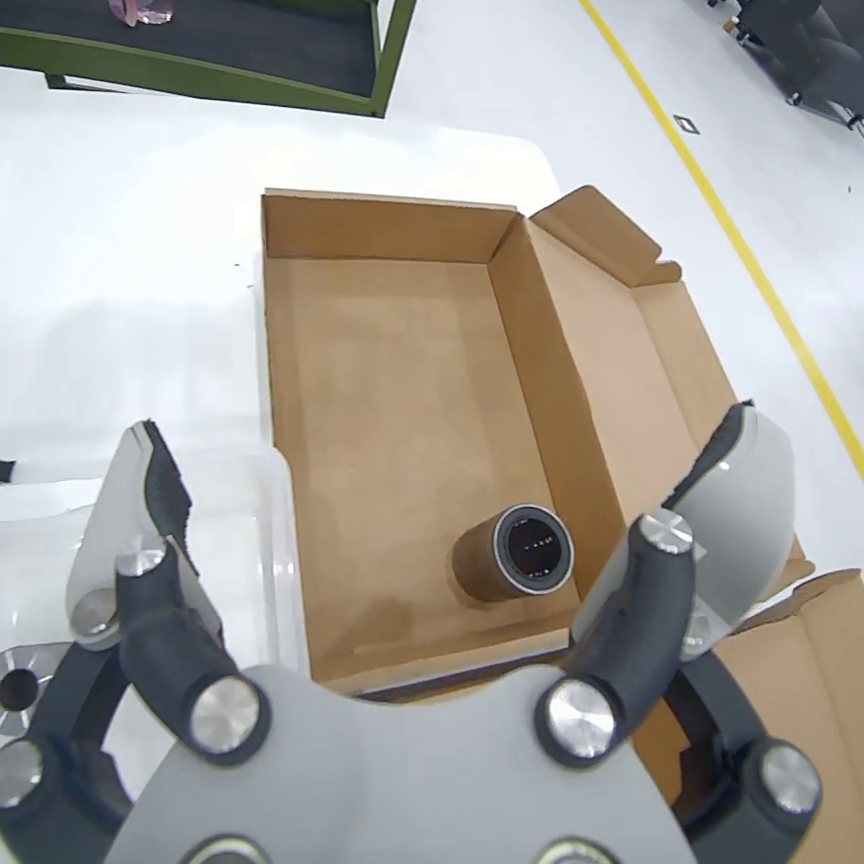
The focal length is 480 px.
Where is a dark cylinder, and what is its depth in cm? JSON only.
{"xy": [517, 553], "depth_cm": 28.8}
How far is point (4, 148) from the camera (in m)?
0.37
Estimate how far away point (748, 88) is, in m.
2.40
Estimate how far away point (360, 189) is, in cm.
45.1
